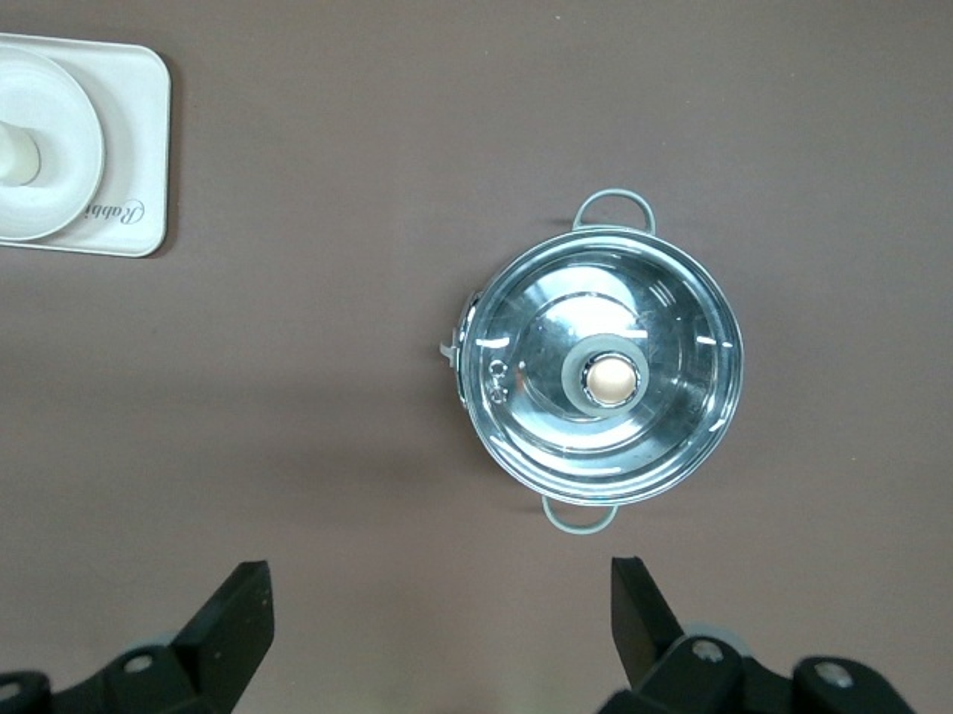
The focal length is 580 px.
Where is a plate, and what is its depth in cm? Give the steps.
Position in the image: (45, 103)
Opposite edges: (52, 60), (52, 232)
Size in pixels = 232 - 60 = 172 px
Actual size ≈ 18.1 cm
Distance = focal length × actual size / size in pixels = 580 × 18.1 / 172 = 61.0 cm
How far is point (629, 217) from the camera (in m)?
0.61
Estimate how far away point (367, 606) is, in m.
0.67
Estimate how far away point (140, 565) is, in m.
0.68
